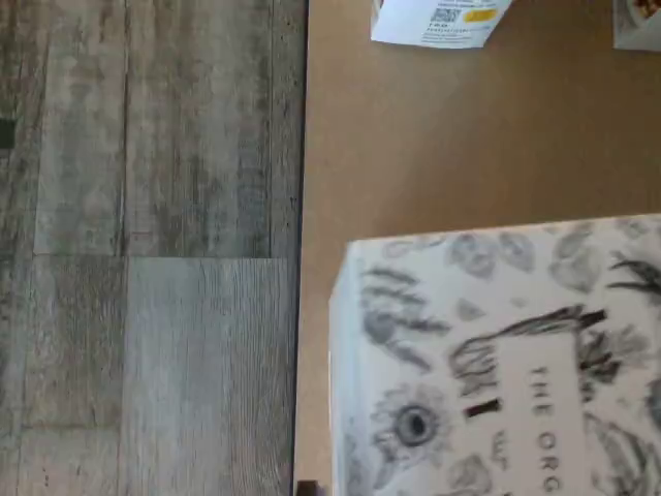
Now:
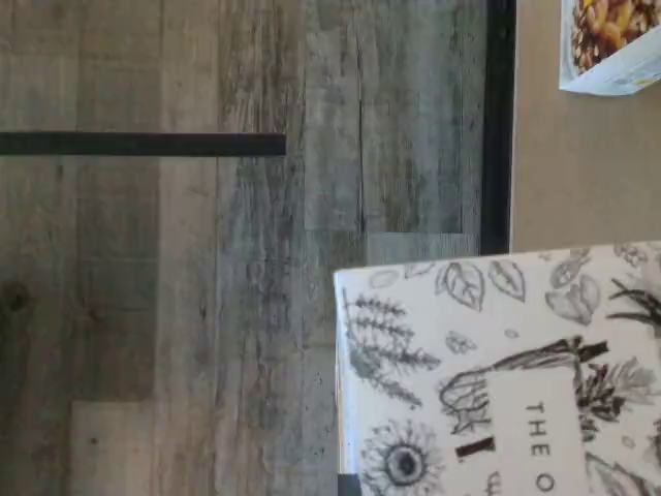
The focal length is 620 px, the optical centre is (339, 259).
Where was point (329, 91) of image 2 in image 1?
[82, 61]
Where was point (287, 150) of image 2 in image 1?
[16, 141]
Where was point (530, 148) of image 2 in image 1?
[328, 122]
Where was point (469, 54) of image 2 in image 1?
[282, 15]
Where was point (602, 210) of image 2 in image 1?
[438, 214]
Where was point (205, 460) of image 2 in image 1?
out of view
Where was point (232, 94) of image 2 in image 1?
out of view
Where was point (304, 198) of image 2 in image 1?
[36, 209]
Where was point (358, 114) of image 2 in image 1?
[123, 92]
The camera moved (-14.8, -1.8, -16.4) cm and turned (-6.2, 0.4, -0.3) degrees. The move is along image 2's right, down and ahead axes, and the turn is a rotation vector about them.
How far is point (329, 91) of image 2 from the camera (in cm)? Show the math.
In image 1: (82, 61)
Lens distortion: small
Corrected for the turn = (82, 61) rotated by (6.2, -0.4, 0.3) degrees = (67, -18)
Disparity in x = 67 - 329 = -262 px
Pixels from centre = 67 - 339 = -272 px
Depth = (focal length · move right - pixels from centre · move ahead) / disparity = (620 · (-14.8) - (-272) · (-16.4)) / (-262) = (-9176 - 4460.8) / (-262) = -13636.8 / (-262) = 52.0 cm
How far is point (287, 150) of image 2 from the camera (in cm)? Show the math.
In image 1: (16, 141)
Lens distortion: small
Corrected for the turn = (16, 141) rotated by (6.2, -0.4, 0.3) degrees = (2, 67)
Disparity in x = 2 - 287 = -285 px
Pixels from centre = 2 - 339 = -337 px
Depth = (focal length · move right - pixels from centre · move ahead) / disparity = (620 · (-14.8) - (-337) · (-16.4)) / (-285) = (-9176 - 5526.8) / (-285) = -14702.8 / (-285) = 51.6 cm
